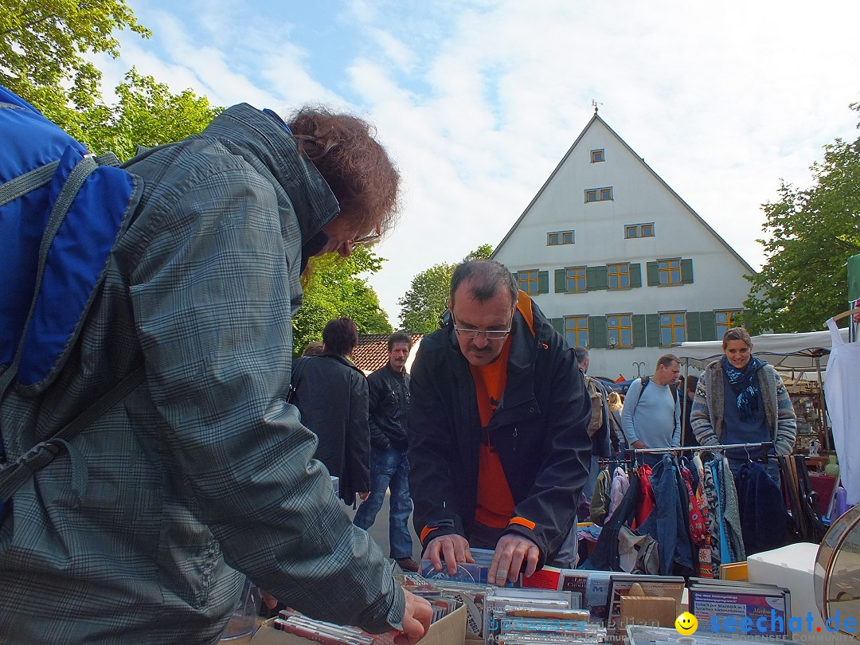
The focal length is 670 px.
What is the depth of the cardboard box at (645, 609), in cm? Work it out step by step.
Edges: (620, 611), (677, 611)
True size: about 15.5 cm
Apparent size = 677 - 620 = 57 px
Distance from the camera = focal length * true size / apparent size = 670 * 15.5 / 57 = 182.2 cm
